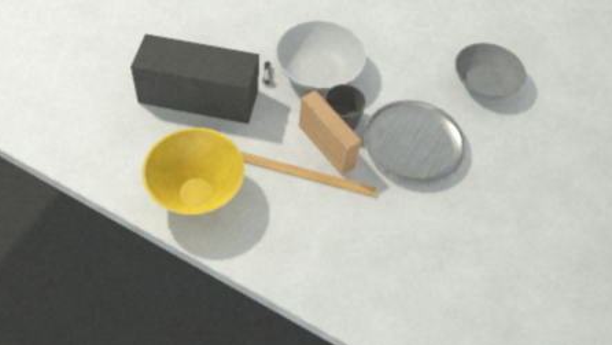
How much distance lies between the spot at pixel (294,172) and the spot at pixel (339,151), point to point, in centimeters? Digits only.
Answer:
8.4
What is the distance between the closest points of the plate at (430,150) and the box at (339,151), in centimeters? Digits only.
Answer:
2.7
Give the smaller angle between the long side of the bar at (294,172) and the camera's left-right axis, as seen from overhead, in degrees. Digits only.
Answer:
15
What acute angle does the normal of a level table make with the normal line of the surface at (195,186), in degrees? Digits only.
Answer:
1
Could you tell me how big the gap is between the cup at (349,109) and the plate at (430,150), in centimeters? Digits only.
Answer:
1.1
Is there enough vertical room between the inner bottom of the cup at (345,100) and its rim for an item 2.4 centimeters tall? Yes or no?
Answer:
yes
